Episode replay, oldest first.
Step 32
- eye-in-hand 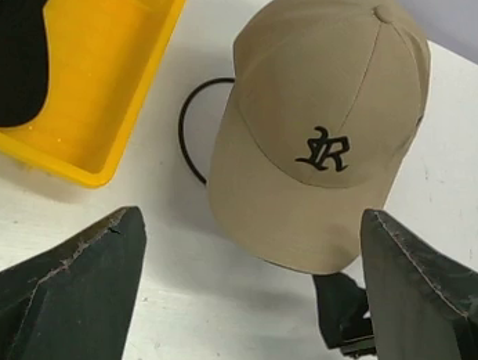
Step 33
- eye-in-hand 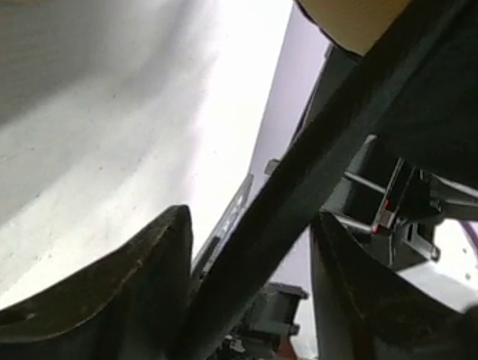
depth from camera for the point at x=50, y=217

Close to 24.8 cm.

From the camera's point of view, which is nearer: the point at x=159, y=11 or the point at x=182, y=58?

Should be the point at x=159, y=11.

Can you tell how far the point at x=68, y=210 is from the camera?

Roughly 26.3 cm.

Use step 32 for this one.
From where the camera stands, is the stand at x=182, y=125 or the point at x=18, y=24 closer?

The point at x=18, y=24 is closer.

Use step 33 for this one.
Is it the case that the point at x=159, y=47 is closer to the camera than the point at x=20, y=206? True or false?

False

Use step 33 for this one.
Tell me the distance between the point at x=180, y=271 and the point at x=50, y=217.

About 13.8 cm apart.

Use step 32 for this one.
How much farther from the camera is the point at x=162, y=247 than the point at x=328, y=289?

Around 7.6 cm, I think.

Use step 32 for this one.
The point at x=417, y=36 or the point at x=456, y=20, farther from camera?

The point at x=456, y=20 is farther.

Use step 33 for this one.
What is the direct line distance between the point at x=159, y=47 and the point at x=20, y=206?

Roughly 13.0 cm.

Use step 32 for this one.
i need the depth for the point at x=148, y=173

The depth is 56.5 cm.

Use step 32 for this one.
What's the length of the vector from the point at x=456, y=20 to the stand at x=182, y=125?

Straight line: 50.4 cm.

